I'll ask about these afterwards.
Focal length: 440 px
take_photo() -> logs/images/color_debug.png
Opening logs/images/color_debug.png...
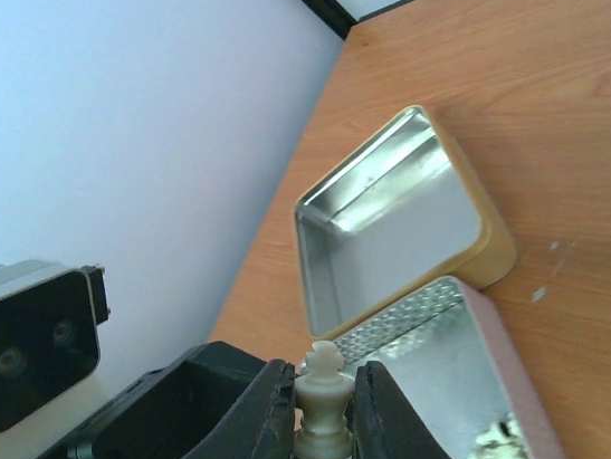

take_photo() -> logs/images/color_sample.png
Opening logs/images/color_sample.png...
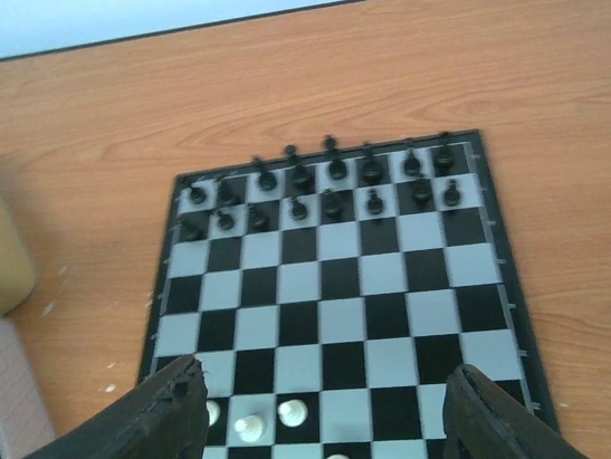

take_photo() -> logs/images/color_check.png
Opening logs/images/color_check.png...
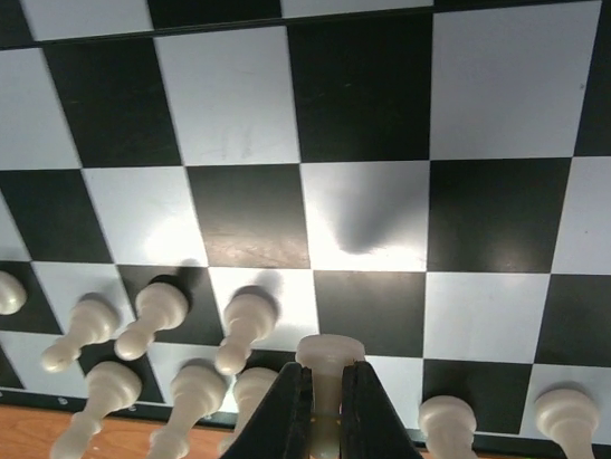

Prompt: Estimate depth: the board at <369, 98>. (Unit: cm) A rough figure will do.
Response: 10 centimeters.

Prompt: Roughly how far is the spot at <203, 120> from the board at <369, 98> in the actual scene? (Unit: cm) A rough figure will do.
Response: 4 centimeters.

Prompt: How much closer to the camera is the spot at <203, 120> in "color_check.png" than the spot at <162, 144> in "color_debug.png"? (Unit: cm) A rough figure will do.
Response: 51 centimeters.

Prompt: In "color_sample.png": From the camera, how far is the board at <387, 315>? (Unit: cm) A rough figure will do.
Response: 30 centimeters.

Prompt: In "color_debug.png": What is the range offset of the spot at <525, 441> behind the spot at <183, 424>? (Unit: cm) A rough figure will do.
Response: 5 centimeters.

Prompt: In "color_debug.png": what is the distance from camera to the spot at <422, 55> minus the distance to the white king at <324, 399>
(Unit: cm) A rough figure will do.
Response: 45 centimeters.

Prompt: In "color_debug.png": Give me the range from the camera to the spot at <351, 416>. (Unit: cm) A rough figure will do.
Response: 9 centimeters.

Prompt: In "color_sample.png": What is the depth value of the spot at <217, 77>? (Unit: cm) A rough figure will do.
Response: 51 centimeters.

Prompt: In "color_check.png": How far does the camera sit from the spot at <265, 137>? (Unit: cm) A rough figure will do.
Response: 11 centimeters.

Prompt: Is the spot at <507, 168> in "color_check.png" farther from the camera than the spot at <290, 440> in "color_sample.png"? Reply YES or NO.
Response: NO.

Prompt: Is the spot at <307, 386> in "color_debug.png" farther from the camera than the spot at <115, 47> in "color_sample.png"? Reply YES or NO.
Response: NO.

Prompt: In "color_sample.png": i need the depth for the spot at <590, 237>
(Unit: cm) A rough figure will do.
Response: 31 centimeters.

